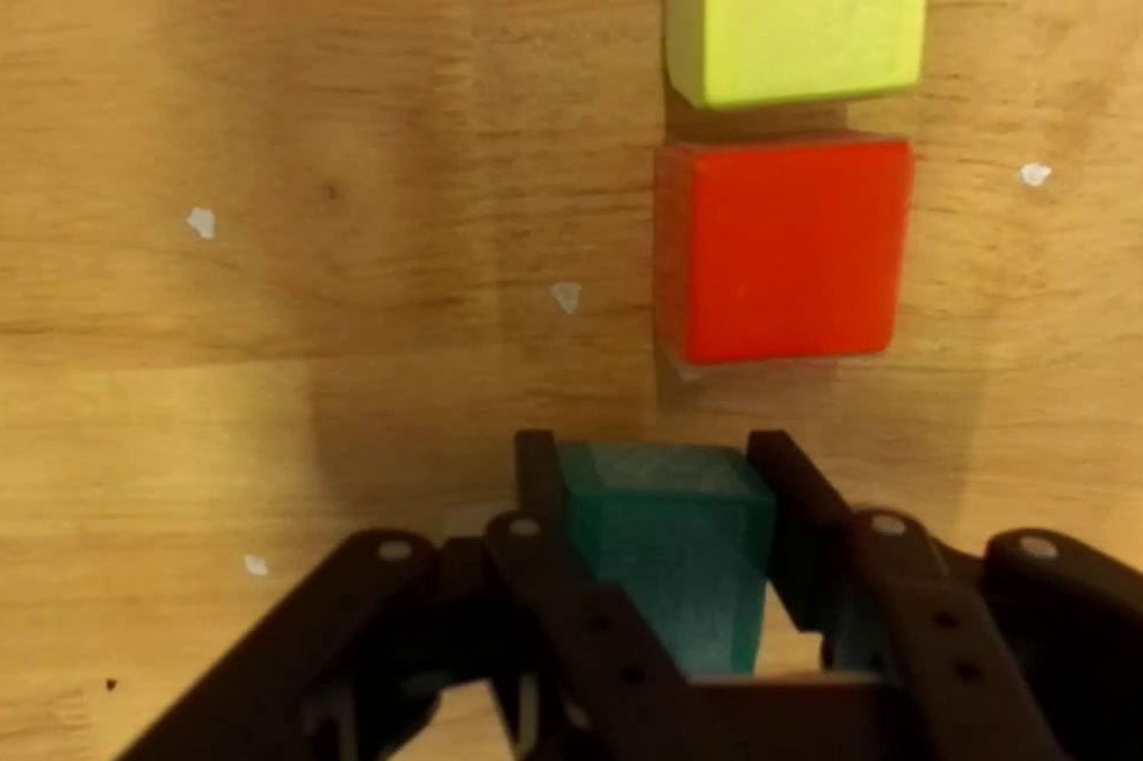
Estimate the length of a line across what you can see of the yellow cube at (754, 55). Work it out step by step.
Actual span ≈ 4.2 cm
Endpoints: (664, 55), (921, 55)
Apparent span = 921 - 664 = 257 px
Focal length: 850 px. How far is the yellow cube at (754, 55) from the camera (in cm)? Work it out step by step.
Depth = focal length · actual span / apparent span = 850 · 4.2 / 257 = 13.9 cm
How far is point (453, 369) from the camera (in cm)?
18.1
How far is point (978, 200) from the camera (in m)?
0.174
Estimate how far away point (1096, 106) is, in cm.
16.8
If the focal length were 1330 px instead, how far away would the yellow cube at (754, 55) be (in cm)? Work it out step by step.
Depth = focal length · actual span / apparent span = 1330 · 4.2 / 257 = 21.7 cm
